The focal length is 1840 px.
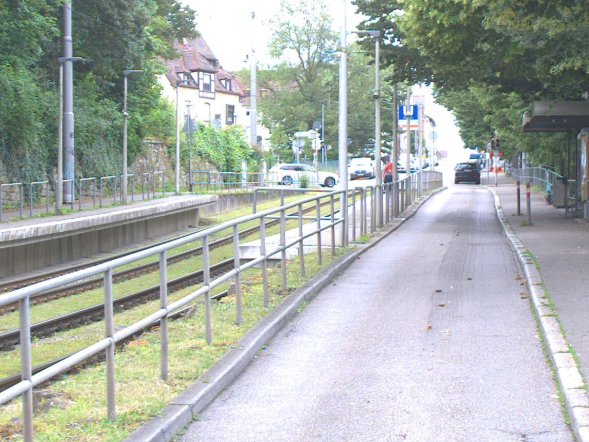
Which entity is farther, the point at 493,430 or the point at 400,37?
the point at 400,37

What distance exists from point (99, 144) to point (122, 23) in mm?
4133

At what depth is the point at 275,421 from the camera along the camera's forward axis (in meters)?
11.6

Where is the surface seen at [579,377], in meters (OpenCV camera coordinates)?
(2.00, 1.09, 13.06)

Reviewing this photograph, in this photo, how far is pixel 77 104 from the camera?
60833mm

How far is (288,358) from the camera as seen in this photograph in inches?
603

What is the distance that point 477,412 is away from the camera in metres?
11.9

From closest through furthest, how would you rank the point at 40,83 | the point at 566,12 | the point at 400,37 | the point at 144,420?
the point at 144,420 → the point at 566,12 → the point at 400,37 → the point at 40,83

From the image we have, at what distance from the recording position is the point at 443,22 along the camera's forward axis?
3854cm

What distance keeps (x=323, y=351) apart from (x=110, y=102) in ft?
164

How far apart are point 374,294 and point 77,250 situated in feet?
83.4

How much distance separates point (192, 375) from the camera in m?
13.4

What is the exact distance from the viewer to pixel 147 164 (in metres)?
70.3

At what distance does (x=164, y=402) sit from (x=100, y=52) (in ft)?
165

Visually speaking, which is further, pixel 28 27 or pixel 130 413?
pixel 28 27

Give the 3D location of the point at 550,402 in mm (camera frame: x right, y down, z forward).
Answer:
(1715, 1209, 12446)

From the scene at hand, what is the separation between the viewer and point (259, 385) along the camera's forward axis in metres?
13.8

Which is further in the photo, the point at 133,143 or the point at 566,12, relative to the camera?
the point at 133,143

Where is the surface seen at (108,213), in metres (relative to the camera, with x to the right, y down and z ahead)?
(-5.50, -0.22, 54.41)

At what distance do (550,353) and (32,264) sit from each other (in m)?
27.6

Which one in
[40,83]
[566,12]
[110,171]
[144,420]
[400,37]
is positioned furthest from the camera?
[110,171]

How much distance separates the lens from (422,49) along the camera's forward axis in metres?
46.0

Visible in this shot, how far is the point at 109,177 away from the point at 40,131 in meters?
11.0
